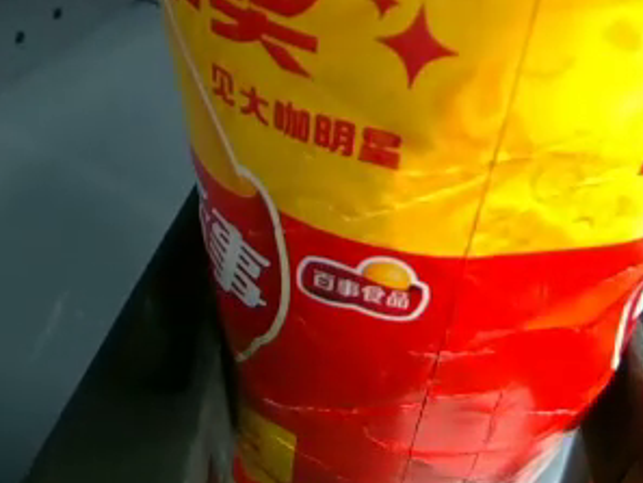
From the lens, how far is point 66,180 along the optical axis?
29.0cm

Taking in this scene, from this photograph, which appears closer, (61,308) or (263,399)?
(263,399)

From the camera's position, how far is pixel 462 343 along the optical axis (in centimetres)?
6.8

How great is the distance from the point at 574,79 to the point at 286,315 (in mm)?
36

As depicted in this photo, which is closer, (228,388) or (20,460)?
(228,388)

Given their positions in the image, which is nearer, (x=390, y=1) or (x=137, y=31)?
(x=390, y=1)

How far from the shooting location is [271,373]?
8.0 centimetres

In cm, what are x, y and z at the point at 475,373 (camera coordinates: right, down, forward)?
(1.5, 1.3, 7.2)

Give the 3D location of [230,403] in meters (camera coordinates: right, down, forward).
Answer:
(-0.012, 0.021, 0.094)

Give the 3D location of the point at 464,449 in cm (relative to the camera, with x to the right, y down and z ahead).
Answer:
(1.6, 2.4, 8.3)

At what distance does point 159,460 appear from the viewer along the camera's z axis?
71 millimetres

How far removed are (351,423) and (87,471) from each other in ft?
0.091

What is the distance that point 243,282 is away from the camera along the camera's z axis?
73 millimetres

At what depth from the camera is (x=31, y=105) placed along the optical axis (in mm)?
317

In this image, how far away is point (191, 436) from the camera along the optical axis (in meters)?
0.073

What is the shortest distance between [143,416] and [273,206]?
28mm

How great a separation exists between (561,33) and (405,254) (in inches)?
0.88

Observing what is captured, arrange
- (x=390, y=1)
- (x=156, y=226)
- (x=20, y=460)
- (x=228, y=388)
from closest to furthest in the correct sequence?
(x=390, y=1)
(x=228, y=388)
(x=20, y=460)
(x=156, y=226)

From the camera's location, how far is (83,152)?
0.990 ft

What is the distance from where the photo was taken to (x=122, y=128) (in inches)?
12.36

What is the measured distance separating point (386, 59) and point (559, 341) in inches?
1.40

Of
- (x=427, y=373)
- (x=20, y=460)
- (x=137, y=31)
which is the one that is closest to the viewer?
(x=427, y=373)

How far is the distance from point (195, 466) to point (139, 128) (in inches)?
10.28
